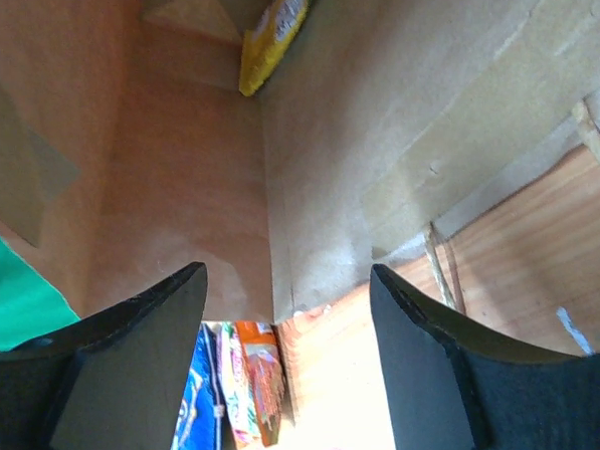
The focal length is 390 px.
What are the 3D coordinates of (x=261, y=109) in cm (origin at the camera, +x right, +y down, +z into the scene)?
(-3.5, -10.5, 35.7)

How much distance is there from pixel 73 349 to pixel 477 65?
16.3 cm

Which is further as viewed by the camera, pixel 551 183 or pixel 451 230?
pixel 451 230

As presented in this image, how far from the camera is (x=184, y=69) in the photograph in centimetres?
33.3

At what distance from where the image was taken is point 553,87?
126mm

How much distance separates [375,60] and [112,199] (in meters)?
0.18

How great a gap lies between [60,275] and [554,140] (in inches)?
8.67

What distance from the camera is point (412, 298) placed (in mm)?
106

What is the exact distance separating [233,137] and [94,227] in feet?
0.45

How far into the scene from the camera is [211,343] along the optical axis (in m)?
0.46

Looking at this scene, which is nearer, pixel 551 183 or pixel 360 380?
pixel 551 183

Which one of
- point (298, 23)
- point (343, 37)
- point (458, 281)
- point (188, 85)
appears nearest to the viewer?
point (458, 281)

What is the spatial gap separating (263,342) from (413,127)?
0.21m

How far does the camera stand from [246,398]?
29.5 cm

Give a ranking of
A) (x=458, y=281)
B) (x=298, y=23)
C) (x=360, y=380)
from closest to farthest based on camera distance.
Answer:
(x=458, y=281), (x=360, y=380), (x=298, y=23)

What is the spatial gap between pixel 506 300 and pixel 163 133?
257 mm

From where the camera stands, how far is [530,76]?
0.438 ft

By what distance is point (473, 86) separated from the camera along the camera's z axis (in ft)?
0.51

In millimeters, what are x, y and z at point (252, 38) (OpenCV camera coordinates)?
(-42, -164, 342)

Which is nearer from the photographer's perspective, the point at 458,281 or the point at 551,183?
the point at 551,183

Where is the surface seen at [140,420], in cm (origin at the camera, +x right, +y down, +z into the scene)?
(-3.7, 4.5, 9.0)

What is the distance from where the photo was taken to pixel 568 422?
0.145ft

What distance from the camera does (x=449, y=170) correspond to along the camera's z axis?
0.17 metres
